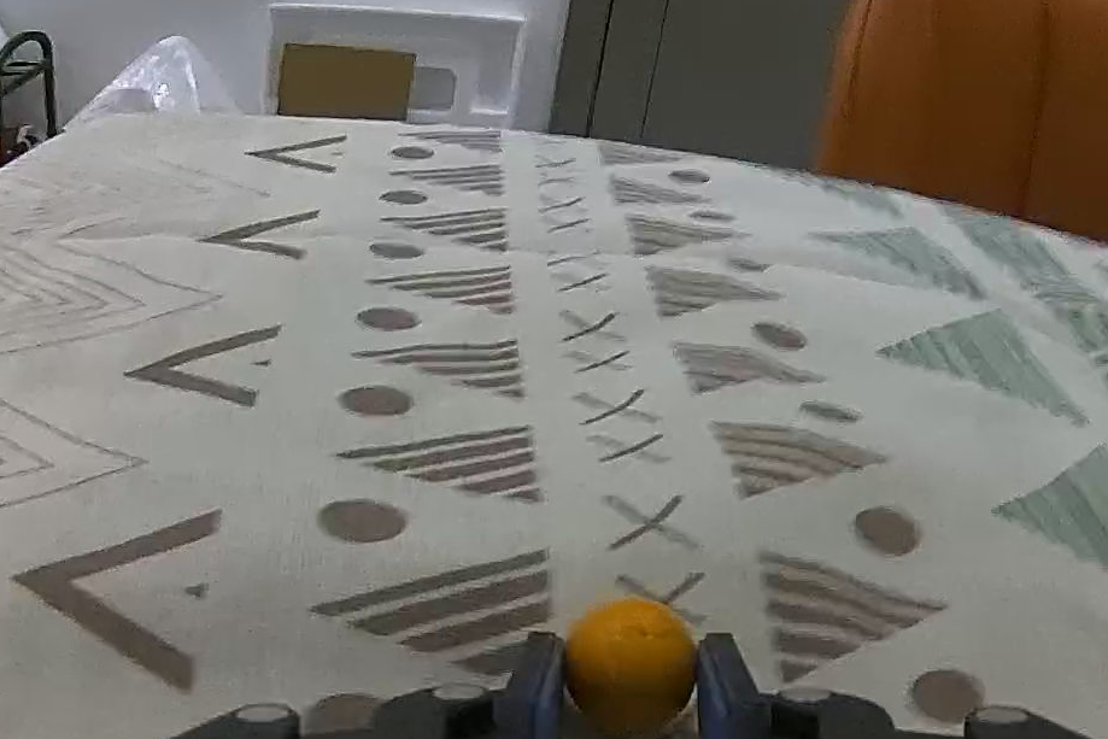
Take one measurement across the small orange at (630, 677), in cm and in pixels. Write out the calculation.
True span ≈ 2.3 cm
Edges: (630, 598), (630, 733)
Span in the image = 733 - 598 = 135 px
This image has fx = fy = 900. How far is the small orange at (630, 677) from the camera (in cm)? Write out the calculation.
Depth = focal length * true span / span in the image = 900 * 2.3 / 135 = 15.3 cm
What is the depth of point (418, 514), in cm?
19.0
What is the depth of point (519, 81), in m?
1.48
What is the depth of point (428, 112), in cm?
148.4
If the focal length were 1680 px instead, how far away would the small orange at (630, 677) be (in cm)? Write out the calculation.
Depth = focal length * true span / span in the image = 1680 * 2.3 / 135 = 28.6 cm
